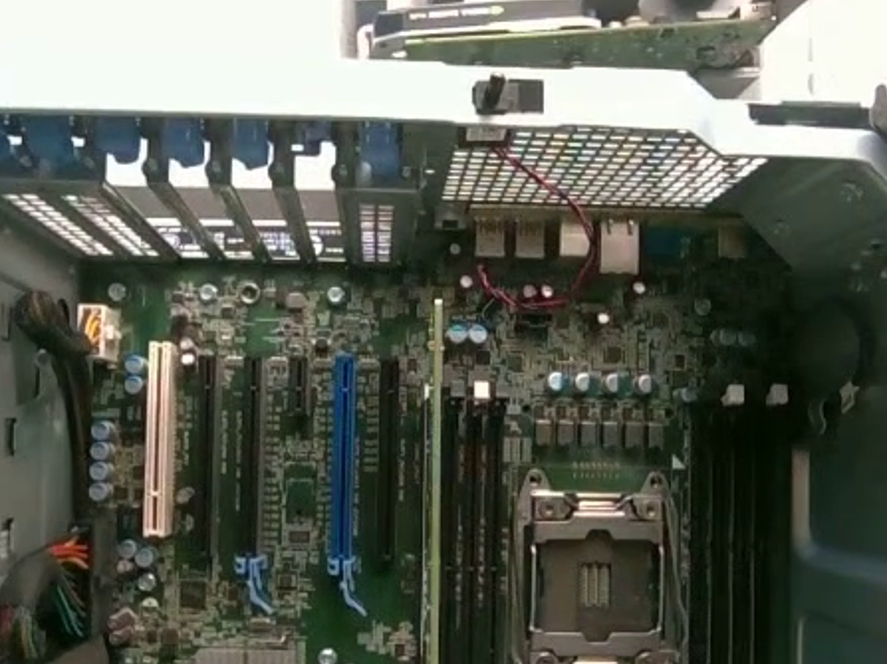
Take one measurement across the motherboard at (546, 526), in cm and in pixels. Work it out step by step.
True size: about 30.8 cm
Edges: (118, 526), (786, 526)
Size in pixels = 786 - 118 = 668 px
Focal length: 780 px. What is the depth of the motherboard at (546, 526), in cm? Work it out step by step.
Depth = focal length * true size / size in pixels = 780 * 30.8 / 668 = 36.0 cm
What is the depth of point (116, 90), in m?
0.209
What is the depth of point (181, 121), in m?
0.236
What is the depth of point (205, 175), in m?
0.253
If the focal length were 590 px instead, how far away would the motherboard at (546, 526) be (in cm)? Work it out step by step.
Depth = focal length * true size / size in pixels = 590 * 30.8 / 668 = 27.2 cm
